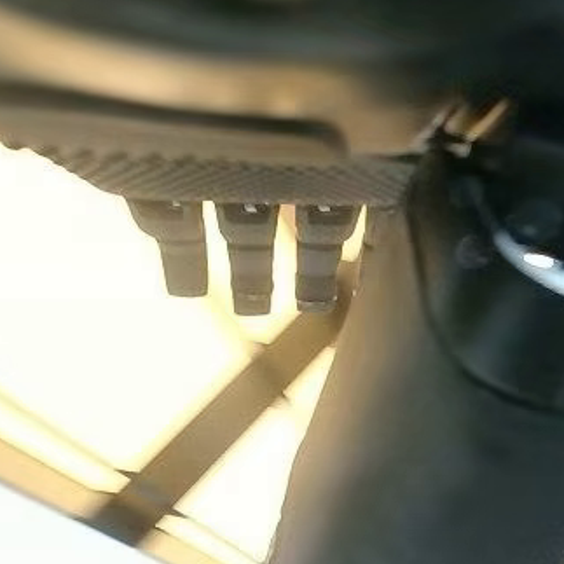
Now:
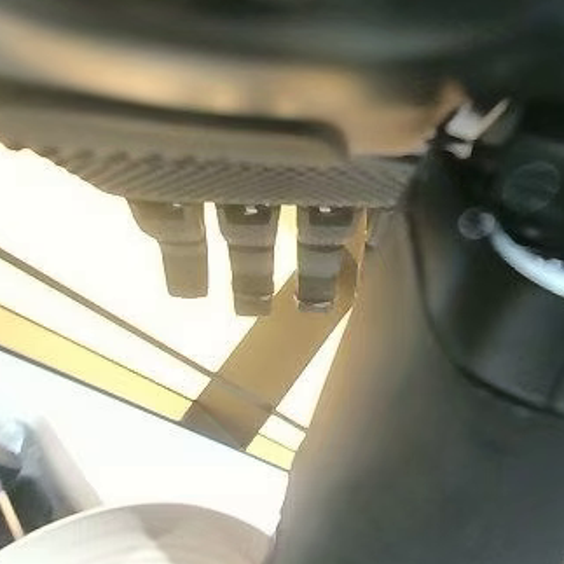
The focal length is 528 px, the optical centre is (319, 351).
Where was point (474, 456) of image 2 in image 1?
on the gripper
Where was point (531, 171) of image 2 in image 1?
on the gripper
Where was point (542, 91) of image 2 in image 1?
on the gripper
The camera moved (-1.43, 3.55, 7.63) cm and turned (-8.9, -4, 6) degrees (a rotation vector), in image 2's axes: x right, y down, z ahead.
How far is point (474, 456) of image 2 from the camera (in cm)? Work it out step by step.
Same point in image 1: it moves with the camera, so can't triangulate
Estimated depth ~ 5.8 cm
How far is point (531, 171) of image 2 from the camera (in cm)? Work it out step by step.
Same point in image 1: it moves with the camera, so can't triangulate
Estimated depth ~ 5.4 cm
